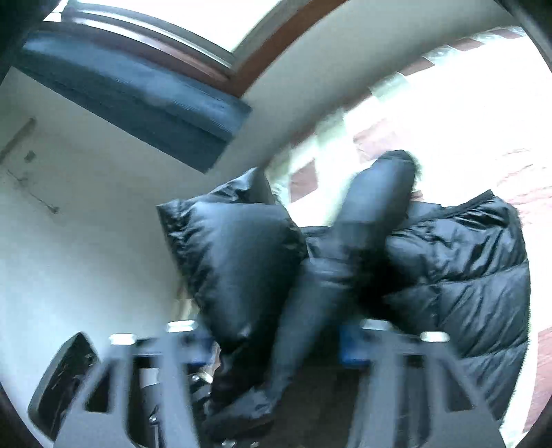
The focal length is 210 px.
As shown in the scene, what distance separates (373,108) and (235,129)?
1.411ft

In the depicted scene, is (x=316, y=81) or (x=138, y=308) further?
(x=138, y=308)

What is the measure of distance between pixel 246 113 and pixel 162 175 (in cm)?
55.2

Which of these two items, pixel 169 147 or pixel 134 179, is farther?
pixel 134 179

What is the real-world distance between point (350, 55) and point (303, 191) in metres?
0.434

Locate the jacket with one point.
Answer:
[459,261]

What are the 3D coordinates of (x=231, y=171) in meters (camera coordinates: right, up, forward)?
(-0.205, 0.260, 0.868)

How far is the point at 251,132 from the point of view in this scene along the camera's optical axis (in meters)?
0.707

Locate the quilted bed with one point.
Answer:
(431, 114)

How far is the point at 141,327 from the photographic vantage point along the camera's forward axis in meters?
0.822

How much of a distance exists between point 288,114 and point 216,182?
1.546 ft

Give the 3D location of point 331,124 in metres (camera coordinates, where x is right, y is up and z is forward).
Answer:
(0.140, 0.292, 0.511)

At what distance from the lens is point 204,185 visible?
95.2 centimetres

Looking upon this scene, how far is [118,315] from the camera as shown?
0.759 meters

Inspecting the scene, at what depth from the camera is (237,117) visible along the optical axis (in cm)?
62.7

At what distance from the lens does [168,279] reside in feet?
3.305

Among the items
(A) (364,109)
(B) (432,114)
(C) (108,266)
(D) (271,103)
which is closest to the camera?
(B) (432,114)

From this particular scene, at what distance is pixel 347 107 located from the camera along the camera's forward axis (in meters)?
0.485

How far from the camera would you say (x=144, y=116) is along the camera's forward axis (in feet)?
1.747
